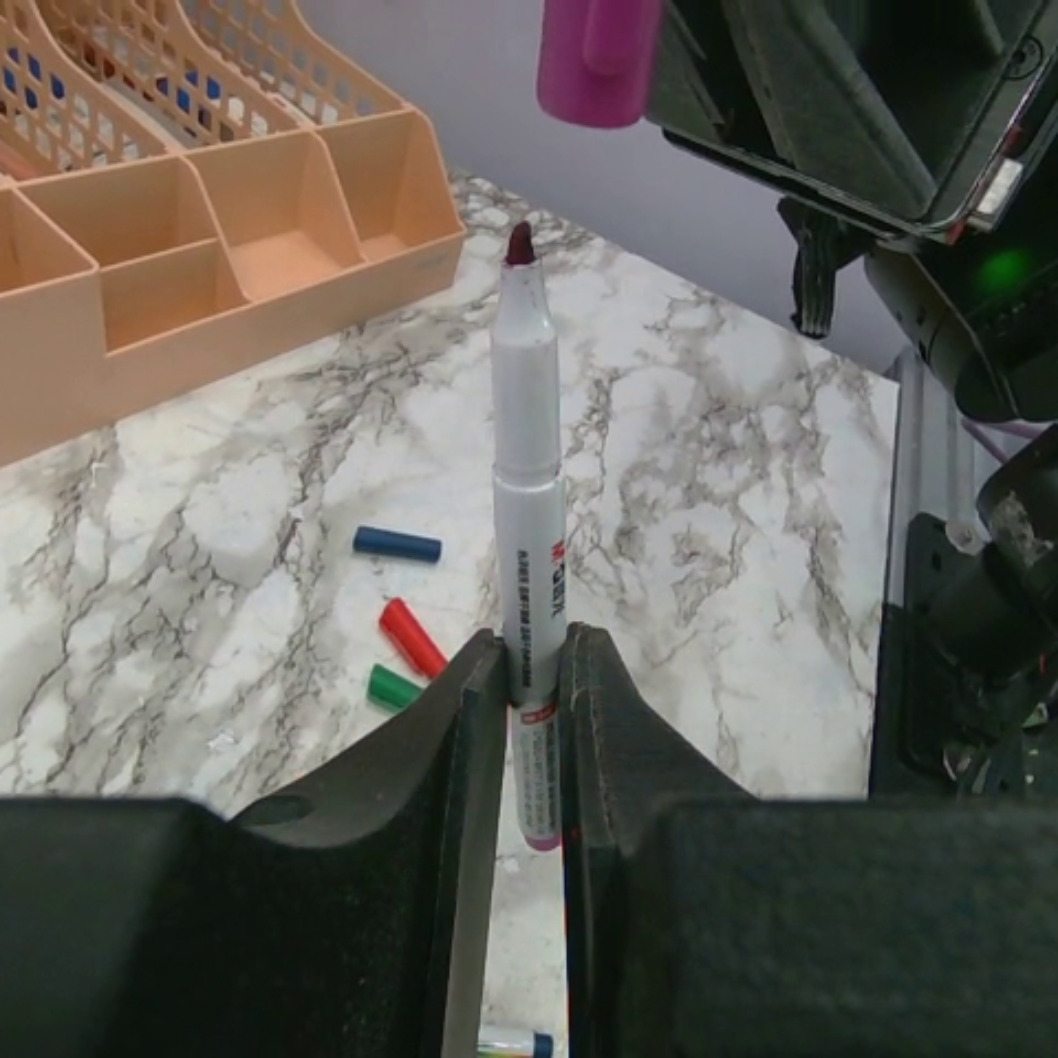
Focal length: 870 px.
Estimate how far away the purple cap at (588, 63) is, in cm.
7.9
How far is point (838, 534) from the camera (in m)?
0.54
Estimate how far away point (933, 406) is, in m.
0.68
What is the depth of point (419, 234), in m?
0.57
